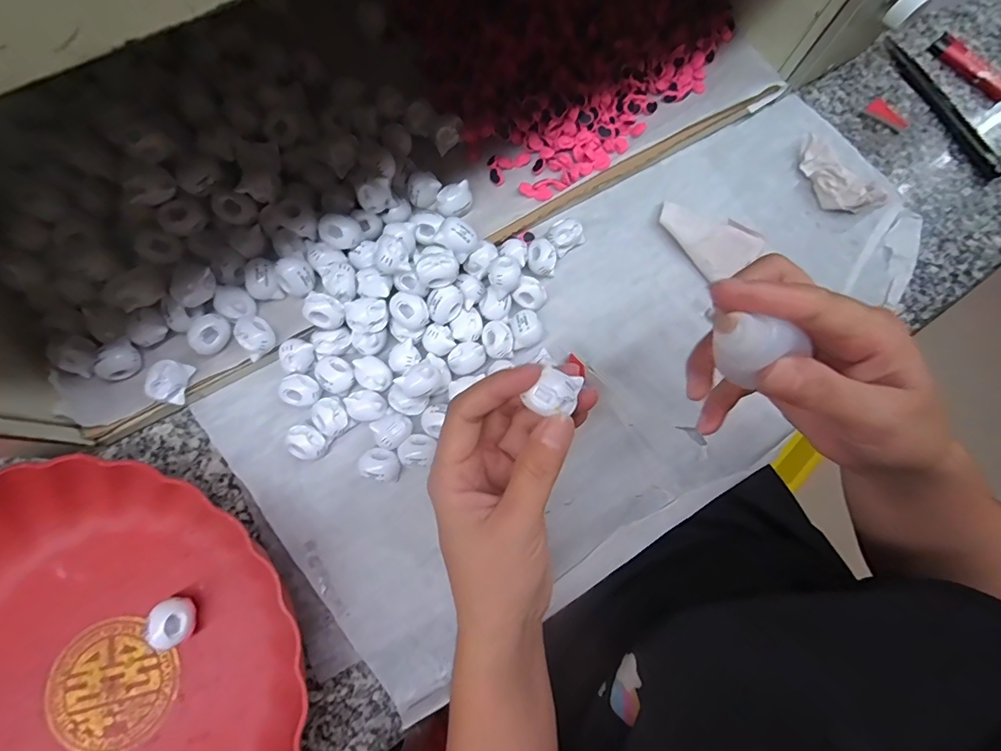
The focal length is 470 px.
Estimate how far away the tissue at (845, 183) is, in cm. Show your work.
Edges: (807, 135), (885, 201)
Real size: about 7.9 cm
Apparent size = sqrt((885 - 807)^2 + (201 - 135)^2) = 102 px
Depth = focal length * real size / apparent size = 470 * 7.9 / 102 = 36.4 cm
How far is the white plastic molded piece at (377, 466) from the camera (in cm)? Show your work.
Edges: (357, 464), (400, 464)
Real size: about 2.7 cm
Apparent size = 400 - 357 = 43 px
Depth = focal length * real size / apparent size = 470 * 2.7 / 43 = 29.5 cm
